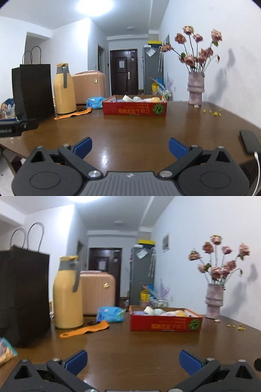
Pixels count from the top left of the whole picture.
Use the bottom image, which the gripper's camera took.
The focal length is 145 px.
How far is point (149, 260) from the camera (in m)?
3.239
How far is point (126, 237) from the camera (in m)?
4.564
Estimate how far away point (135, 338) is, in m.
0.521
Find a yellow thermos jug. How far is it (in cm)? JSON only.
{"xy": [67, 294], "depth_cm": 54.1}
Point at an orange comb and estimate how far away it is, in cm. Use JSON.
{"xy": [85, 331], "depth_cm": 55.2}
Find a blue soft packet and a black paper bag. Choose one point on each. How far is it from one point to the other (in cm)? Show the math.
Blue soft packet: at (110, 314), depth ~ 69.9 cm
Black paper bag: at (21, 296), depth ~ 34.9 cm
Offset across the image ~ 24.3 cm
Depth offset = 69.9 - 34.9 = 35.0 cm
Total distance = sqrt(offset across the image**2 + depth offset**2) = sqrt(24.3**2 + 35.0**2) = 42.6 cm
